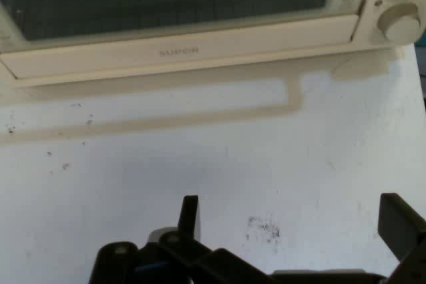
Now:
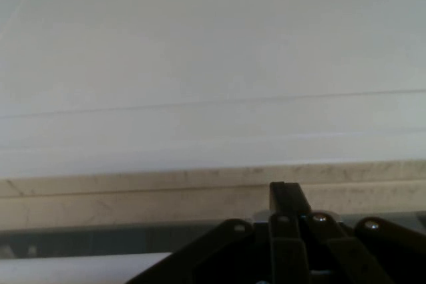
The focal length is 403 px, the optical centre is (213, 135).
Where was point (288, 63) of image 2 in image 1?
out of view
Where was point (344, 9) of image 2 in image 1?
out of view
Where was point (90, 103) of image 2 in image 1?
out of view
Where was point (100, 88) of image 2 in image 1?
out of view
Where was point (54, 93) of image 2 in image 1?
out of view
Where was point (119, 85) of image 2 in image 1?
out of view
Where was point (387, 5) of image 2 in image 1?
out of view
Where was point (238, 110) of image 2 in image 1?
out of view
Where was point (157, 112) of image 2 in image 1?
out of view
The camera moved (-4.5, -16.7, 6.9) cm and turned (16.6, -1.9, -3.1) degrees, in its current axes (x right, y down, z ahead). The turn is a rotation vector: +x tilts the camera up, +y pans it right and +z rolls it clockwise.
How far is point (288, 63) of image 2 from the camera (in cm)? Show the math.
Same point in image 1: out of view, so can't triangulate
Estimated depth ≈ 30.6 cm
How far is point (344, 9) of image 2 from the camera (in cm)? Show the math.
Same point in image 1: out of view, so can't triangulate
Estimated depth ≈ 35.4 cm
